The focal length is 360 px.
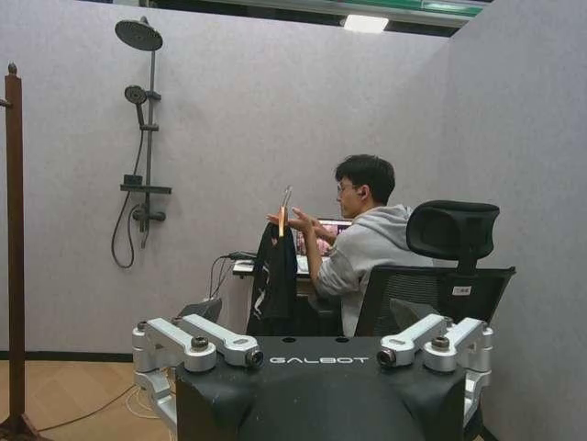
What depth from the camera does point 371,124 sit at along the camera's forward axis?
2.25 m

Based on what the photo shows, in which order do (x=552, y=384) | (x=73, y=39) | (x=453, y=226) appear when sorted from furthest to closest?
(x=73, y=39) > (x=552, y=384) > (x=453, y=226)

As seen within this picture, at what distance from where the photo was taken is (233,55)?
2.15 m

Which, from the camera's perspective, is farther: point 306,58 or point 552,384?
point 306,58

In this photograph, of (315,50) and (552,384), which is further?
(315,50)

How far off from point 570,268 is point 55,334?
267.8 centimetres

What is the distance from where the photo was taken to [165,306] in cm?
224.3

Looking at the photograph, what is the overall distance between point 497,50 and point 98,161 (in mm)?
2257

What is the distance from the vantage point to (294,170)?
2.24m

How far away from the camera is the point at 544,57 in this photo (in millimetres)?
1458

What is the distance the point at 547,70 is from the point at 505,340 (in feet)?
3.77

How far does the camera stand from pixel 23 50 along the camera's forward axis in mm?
2059

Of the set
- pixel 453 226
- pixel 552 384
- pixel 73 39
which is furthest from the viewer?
pixel 73 39

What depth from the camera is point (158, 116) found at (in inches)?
84.59

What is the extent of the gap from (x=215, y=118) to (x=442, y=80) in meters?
1.45

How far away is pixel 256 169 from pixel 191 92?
60.0 cm

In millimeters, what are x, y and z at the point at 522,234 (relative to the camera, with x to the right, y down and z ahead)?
(993, 52, 1527)

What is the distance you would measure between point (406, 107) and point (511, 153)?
0.81m

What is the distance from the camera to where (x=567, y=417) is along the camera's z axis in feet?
4.16

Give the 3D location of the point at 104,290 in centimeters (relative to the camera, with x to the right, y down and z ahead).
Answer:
(-114.6, 42.0, 220.5)

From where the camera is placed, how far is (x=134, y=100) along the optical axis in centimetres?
196.2

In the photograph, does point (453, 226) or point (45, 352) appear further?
point (45, 352)

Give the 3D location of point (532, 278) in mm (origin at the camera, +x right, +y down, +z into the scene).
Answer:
(988, 229, 1455)
